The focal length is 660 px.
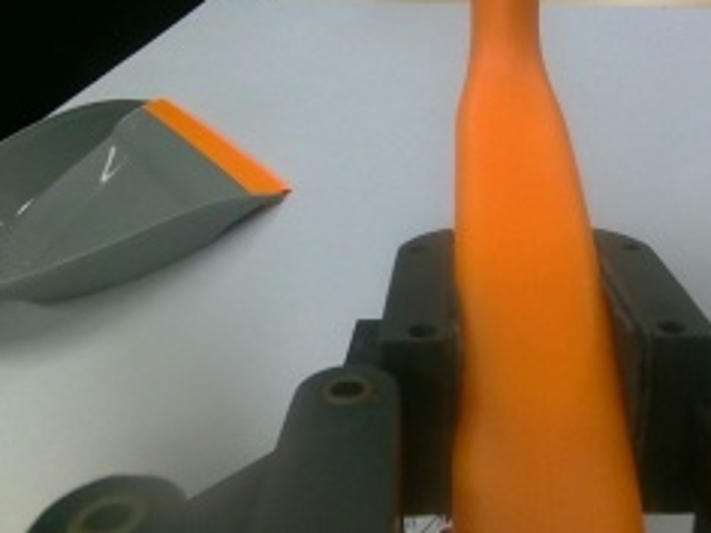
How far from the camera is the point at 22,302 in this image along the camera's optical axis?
0.335 meters

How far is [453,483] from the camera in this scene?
3.10 inches

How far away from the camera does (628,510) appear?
0.228 ft

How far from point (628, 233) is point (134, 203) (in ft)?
0.829

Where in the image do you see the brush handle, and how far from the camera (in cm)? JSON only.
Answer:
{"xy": [531, 335], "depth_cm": 8.3}

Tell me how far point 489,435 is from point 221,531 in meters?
0.031

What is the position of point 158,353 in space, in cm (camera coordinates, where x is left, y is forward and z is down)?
(7.5, 26.9, 3.4)

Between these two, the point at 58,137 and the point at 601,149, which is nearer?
the point at 601,149

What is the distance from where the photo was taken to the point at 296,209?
302 millimetres

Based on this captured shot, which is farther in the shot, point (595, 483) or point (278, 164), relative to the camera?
point (278, 164)

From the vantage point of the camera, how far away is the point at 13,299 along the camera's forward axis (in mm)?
319

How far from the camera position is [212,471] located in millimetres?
217

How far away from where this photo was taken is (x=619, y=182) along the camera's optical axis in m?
0.232

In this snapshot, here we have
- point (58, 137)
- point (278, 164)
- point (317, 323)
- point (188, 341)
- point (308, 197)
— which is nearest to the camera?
point (317, 323)

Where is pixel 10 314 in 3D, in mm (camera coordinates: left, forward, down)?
(158, 332, 22)

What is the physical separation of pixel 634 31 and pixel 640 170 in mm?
107

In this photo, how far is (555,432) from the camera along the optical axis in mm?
75

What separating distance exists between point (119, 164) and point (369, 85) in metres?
0.151
